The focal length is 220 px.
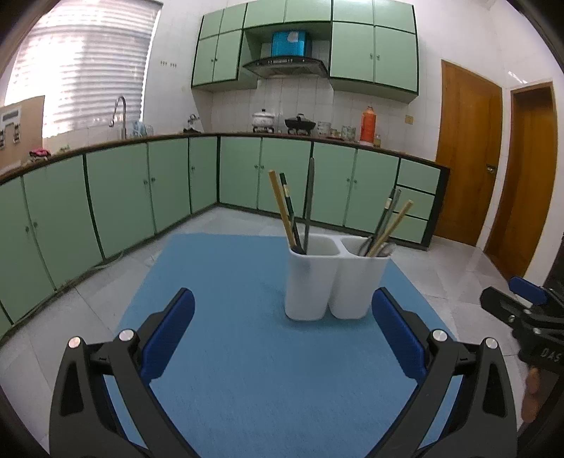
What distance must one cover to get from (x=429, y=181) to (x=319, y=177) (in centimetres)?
95.4

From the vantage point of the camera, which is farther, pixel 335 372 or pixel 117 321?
pixel 117 321

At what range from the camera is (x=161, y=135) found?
128.1 centimetres

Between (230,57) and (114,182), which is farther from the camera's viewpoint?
(230,57)

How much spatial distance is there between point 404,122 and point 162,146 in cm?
222.8

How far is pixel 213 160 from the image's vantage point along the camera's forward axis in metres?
1.995

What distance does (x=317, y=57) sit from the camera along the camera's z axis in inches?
70.34

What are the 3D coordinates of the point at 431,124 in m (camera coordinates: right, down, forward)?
(1.528, -1.113, 1.659)

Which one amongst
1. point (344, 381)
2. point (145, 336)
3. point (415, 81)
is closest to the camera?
point (145, 336)

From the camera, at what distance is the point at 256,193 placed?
2050mm

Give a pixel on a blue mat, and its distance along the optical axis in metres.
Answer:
(247, 352), 0.261 metres

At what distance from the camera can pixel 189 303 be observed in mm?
102

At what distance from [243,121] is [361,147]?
150.9 cm

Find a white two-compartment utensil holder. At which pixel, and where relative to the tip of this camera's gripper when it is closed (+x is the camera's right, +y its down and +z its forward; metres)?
(338, 280), offset (0.080, 0.035, 0.171)

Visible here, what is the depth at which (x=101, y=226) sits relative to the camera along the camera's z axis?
0.994m

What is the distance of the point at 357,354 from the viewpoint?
10.43 inches

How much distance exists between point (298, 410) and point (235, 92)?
113.26 inches

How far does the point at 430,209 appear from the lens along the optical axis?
1525mm

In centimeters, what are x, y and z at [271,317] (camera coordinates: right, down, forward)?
(-1.9, 13.6, 32.8)
